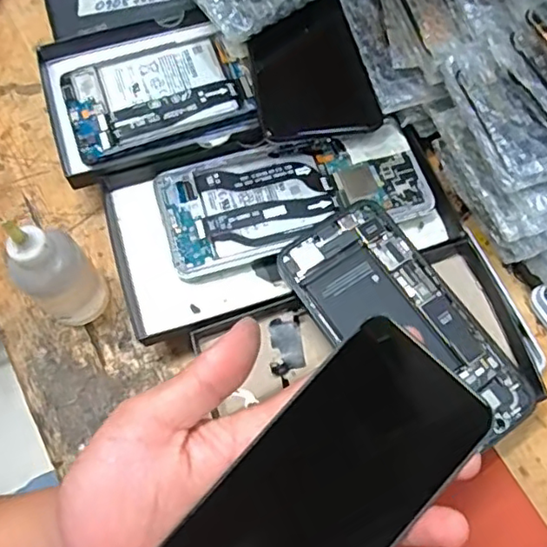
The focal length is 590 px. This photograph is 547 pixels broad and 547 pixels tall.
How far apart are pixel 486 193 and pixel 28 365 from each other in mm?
278

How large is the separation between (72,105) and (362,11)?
0.626 feet

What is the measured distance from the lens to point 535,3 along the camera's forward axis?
274 mm

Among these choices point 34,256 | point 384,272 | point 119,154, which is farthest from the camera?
point 119,154

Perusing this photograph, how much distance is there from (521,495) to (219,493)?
17.2 centimetres

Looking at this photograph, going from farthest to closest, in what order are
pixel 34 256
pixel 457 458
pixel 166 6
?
pixel 166 6, pixel 34 256, pixel 457 458

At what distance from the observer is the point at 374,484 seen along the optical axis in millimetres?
241

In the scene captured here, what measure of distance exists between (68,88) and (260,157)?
13.0 cm

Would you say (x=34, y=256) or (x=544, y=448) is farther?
(x=544, y=448)

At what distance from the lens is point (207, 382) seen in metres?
0.252

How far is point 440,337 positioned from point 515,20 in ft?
0.547

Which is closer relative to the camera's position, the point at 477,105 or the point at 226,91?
the point at 477,105

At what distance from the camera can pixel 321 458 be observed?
0.247 meters

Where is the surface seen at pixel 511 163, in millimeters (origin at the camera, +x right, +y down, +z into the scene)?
(119, -55, 288)

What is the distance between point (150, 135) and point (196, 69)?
2.09 inches

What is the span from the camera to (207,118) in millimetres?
370

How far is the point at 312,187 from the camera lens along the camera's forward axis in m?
0.361

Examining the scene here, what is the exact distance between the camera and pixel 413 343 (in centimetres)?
24.9

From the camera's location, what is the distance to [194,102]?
1.214ft

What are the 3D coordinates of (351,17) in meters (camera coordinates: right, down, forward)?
(0.049, -0.161, 0.364)

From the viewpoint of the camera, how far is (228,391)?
25.8 cm

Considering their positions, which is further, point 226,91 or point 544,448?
point 226,91

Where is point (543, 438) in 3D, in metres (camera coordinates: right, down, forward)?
(0.153, 0.093, 0.333)
